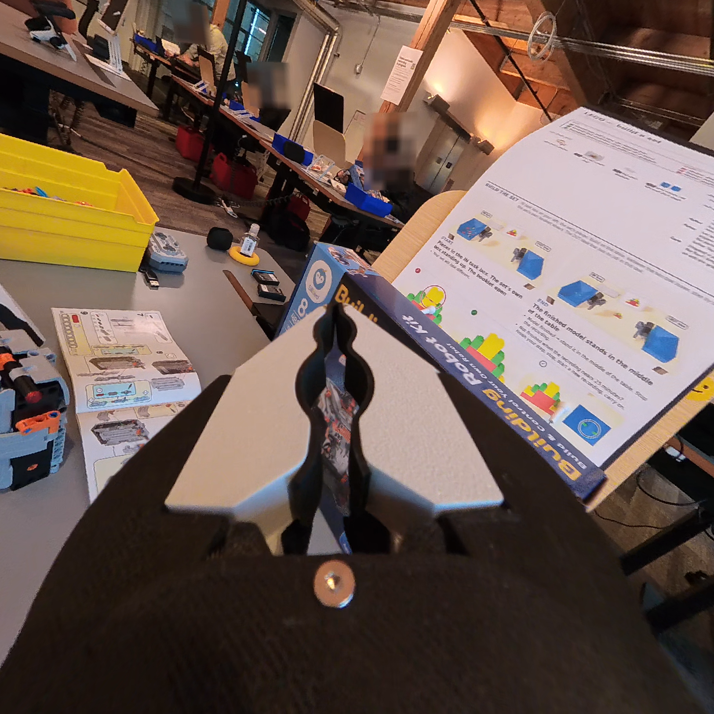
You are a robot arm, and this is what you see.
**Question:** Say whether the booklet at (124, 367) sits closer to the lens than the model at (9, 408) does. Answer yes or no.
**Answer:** no

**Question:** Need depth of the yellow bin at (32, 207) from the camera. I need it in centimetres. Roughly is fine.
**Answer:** 41 cm

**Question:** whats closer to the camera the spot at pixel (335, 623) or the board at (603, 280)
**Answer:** the spot at pixel (335, 623)

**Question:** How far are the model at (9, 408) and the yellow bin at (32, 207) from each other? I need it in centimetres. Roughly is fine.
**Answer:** 35 cm

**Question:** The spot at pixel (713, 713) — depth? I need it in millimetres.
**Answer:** 1417 mm

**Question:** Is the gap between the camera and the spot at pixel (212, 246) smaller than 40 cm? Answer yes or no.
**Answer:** no

